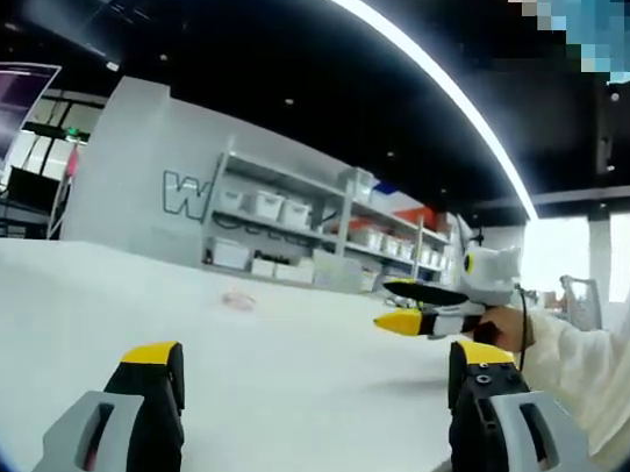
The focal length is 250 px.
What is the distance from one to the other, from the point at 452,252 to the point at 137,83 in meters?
5.830

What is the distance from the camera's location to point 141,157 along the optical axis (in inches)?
85.34

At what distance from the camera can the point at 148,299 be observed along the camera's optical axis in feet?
1.116

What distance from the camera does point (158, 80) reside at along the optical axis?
2.122 metres

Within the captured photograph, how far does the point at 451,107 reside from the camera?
87.26 inches

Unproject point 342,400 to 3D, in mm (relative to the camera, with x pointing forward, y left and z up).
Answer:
(175, -23, -139)

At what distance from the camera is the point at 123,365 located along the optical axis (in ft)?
0.212

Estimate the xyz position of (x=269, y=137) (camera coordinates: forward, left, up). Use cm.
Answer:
(313.1, 62.1, 133.1)

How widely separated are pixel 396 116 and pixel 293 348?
2.967 meters

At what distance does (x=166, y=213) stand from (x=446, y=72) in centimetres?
308.0

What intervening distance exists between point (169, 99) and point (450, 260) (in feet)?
16.966

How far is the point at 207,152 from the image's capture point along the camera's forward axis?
8.796 ft

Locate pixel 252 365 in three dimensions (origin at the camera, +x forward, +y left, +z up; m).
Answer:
(0.218, 0.062, -0.130)

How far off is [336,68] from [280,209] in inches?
63.04

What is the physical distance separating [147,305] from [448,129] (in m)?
3.326

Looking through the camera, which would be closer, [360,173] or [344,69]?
[344,69]

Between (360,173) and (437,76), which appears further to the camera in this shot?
(360,173)

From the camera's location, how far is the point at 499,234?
436.8 cm

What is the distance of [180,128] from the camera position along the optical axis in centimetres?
246.4

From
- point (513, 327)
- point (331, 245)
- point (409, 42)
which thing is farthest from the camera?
point (331, 245)

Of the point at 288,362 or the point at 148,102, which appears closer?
the point at 288,362

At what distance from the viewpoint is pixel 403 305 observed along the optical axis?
1103 millimetres

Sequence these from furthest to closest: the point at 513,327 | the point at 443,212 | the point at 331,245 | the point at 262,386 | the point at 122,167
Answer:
1. the point at 443,212
2. the point at 331,245
3. the point at 122,167
4. the point at 513,327
5. the point at 262,386
